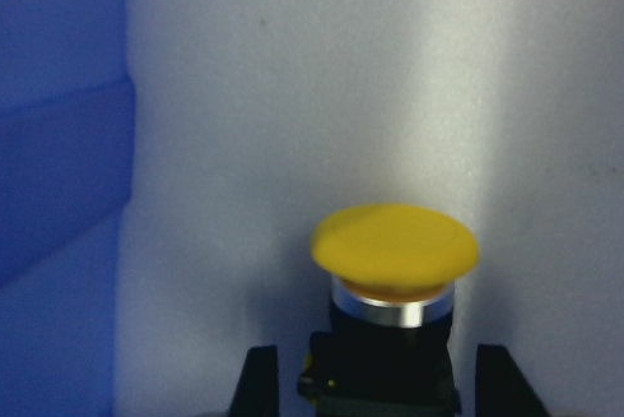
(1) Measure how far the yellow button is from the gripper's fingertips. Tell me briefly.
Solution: 4.4 cm, roughly.
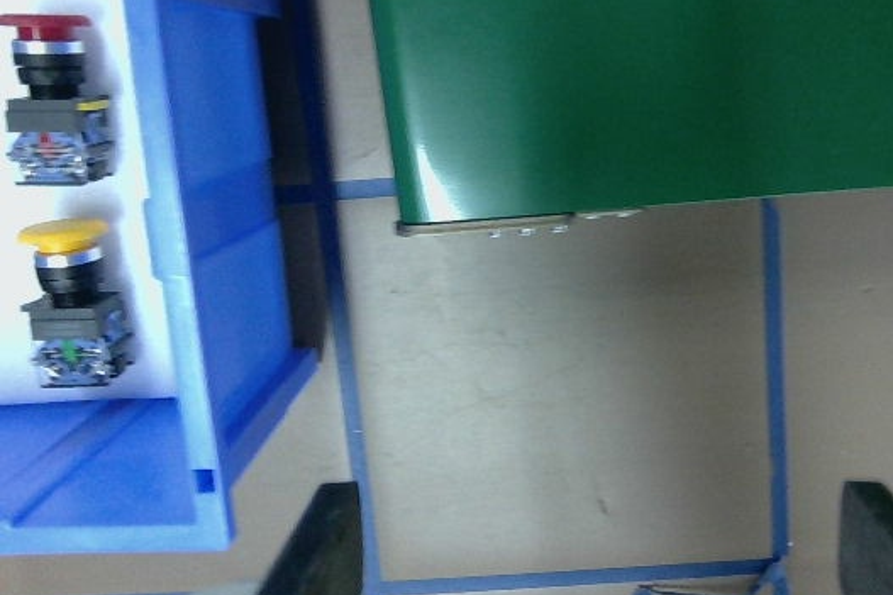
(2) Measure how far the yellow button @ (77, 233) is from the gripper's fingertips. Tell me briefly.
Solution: 31.7 cm, roughly.
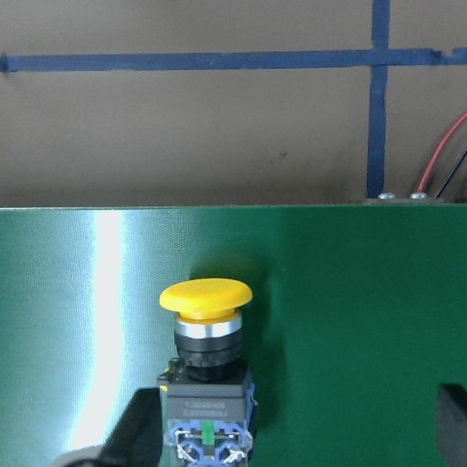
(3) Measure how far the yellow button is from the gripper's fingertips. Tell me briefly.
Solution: 5.6 cm, roughly.
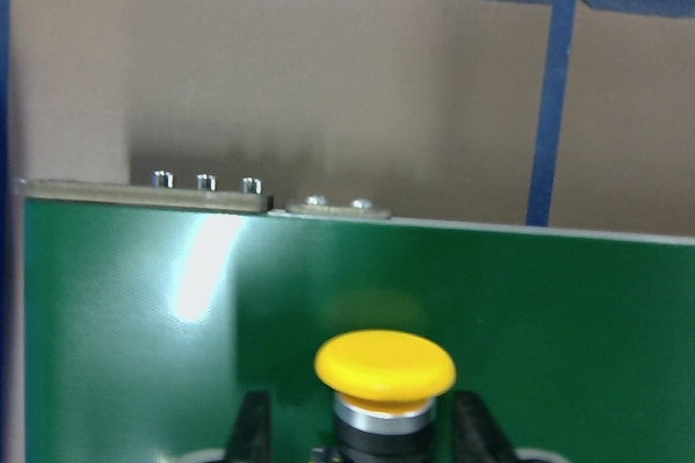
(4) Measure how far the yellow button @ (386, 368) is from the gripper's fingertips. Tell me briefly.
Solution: 1.8 cm, roughly.
